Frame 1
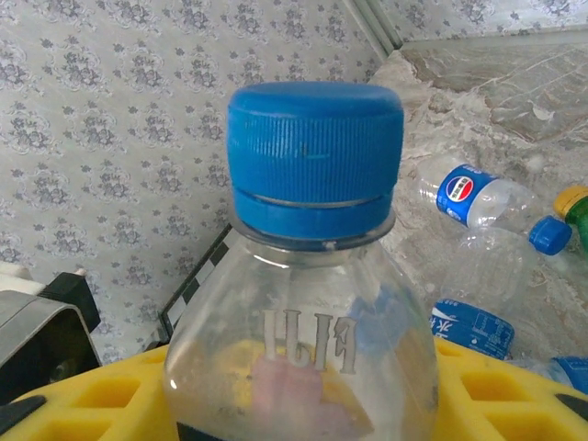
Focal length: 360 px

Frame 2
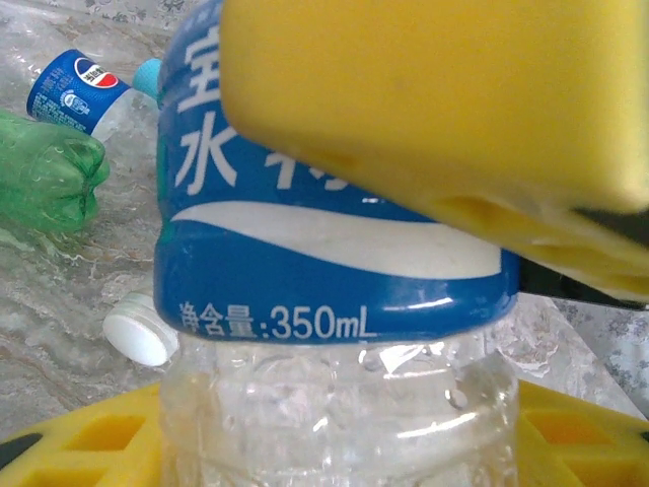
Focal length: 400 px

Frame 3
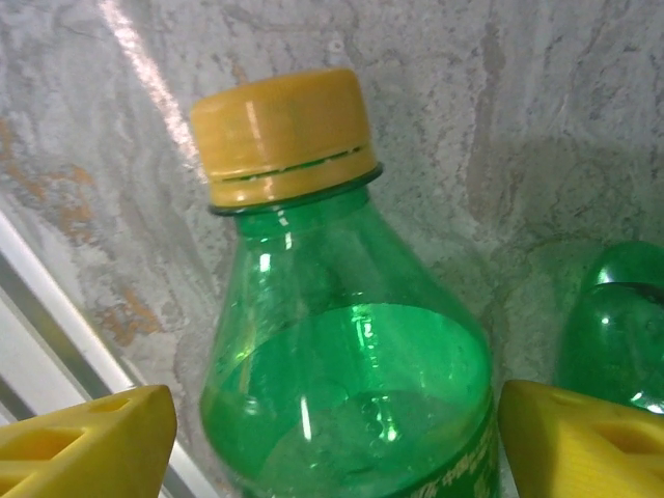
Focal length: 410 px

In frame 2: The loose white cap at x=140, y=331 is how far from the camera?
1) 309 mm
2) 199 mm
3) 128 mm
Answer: 2)
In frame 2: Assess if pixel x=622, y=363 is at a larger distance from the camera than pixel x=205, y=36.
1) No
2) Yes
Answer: 2)
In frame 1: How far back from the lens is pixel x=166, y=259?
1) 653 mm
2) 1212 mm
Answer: 1)
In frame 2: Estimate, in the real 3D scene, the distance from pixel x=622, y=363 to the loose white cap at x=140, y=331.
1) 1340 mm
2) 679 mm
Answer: 2)
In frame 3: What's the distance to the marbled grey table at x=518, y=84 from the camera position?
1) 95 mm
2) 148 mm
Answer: 1)
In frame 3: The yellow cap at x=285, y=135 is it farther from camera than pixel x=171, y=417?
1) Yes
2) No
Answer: 2)
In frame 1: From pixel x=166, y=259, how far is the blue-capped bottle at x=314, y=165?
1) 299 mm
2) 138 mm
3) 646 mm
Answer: 3)
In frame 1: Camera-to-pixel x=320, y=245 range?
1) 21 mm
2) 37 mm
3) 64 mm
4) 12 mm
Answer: 3)
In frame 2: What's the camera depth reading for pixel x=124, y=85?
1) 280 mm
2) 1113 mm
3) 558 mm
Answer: 1)
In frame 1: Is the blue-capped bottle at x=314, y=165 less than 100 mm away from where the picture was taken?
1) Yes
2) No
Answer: 1)
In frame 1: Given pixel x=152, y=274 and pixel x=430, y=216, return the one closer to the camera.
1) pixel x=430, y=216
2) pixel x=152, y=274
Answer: 1)
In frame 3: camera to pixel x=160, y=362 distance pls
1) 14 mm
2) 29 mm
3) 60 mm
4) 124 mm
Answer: 4)
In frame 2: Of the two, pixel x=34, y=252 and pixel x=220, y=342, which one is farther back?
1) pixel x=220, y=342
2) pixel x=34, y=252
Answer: 2)
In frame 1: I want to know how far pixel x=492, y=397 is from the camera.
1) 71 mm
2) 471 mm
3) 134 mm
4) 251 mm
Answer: 1)
